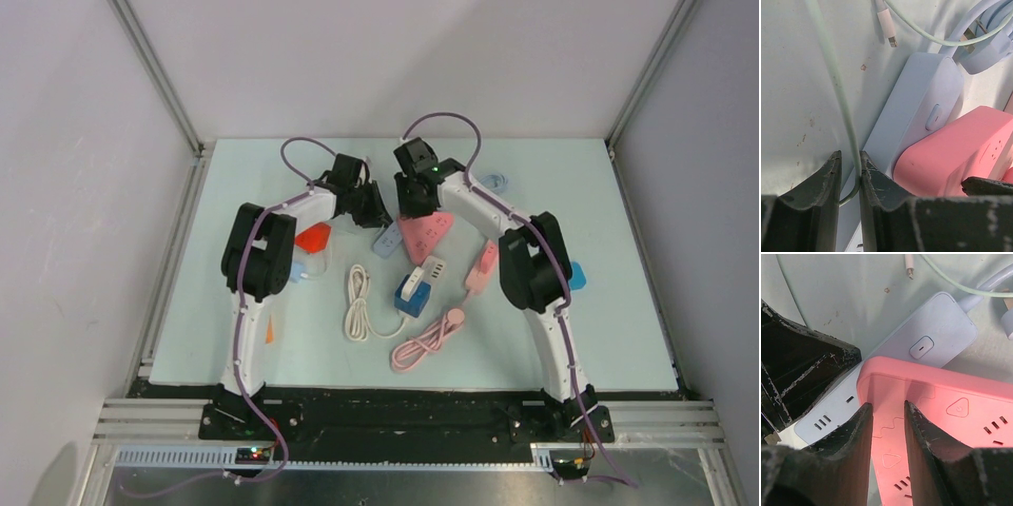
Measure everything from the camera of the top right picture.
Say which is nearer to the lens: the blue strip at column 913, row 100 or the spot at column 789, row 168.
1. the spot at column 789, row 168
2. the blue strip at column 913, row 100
1. the spot at column 789, row 168
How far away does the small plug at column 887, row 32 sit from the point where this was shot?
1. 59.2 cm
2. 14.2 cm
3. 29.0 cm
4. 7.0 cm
2. 14.2 cm
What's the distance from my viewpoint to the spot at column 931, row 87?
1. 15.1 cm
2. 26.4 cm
1. 15.1 cm
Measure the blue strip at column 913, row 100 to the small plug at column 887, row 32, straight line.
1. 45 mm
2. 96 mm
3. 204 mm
1. 45 mm
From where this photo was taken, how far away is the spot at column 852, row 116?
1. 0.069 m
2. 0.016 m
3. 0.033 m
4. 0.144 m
4. 0.144 m
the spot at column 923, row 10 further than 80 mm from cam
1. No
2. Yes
2. Yes
